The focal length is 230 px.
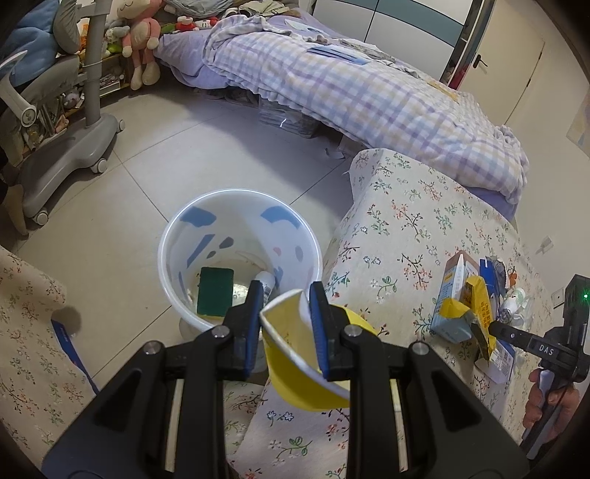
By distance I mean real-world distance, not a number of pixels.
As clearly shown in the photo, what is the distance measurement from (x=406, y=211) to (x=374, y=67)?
1.609 feet

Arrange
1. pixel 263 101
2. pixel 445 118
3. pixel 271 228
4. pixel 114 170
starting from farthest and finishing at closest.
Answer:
pixel 263 101, pixel 114 170, pixel 445 118, pixel 271 228

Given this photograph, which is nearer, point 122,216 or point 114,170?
point 122,216

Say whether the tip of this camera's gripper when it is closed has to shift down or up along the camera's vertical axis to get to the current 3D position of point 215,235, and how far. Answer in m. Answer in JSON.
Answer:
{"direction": "up", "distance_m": 0.029}

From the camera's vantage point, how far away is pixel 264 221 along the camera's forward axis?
325 millimetres

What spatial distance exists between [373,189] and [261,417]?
0.342m

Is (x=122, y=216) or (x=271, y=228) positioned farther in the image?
(x=122, y=216)

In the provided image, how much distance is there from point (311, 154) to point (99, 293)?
87.5 centimetres

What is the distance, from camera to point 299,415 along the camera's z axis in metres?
0.151

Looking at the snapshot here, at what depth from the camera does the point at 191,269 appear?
0.335m

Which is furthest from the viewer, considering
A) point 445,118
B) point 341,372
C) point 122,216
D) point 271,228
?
point 122,216

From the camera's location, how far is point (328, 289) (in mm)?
239

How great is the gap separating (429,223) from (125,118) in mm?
1314

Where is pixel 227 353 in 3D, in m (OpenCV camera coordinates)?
(-0.021, 0.043, 0.070)

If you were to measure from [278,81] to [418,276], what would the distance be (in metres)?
0.641

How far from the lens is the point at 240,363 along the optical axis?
0.066 m

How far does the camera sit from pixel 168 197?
2.066ft

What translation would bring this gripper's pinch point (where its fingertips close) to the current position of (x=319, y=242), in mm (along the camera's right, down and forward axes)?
(97, -6, 517)

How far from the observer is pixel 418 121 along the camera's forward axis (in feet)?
1.430

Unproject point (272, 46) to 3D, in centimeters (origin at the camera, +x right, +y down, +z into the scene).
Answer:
(-4.3, -60.6, 55.8)

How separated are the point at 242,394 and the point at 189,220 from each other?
257 millimetres

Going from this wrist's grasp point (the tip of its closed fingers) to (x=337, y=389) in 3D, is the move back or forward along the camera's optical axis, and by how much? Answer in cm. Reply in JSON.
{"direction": "back", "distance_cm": 5.0}

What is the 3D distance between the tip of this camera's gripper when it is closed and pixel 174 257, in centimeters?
17.9

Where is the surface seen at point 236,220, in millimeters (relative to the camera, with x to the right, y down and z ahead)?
(-73, -18, 329)

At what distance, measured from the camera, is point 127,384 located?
0.047 metres

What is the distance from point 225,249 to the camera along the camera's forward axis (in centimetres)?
38.6

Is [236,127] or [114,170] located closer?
[114,170]
